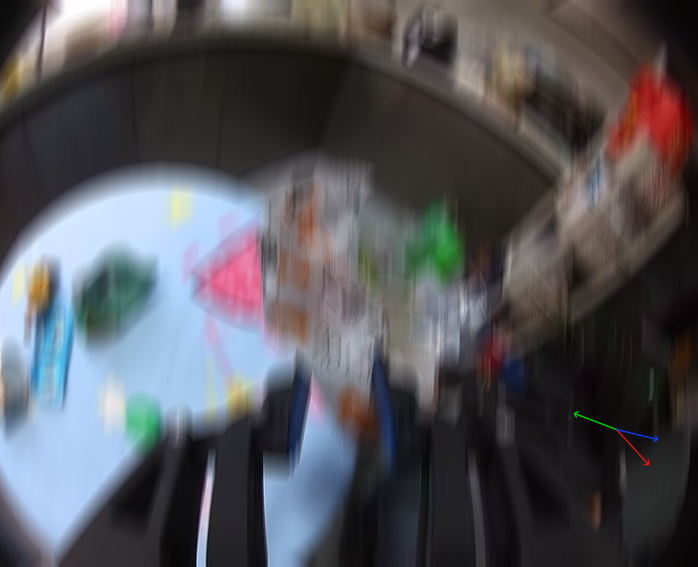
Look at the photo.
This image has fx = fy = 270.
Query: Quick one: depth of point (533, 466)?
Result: 45 millimeters.
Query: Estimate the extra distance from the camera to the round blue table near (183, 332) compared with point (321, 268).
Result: 134 millimeters.
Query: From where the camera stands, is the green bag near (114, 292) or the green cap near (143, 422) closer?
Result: The green cap.
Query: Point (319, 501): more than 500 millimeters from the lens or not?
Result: No.
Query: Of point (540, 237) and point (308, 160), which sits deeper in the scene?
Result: Point (308, 160).
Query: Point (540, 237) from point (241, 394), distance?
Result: 1062 millimeters.
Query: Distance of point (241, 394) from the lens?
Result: 222 millimeters.
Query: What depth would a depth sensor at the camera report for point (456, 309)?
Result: 171 millimeters.
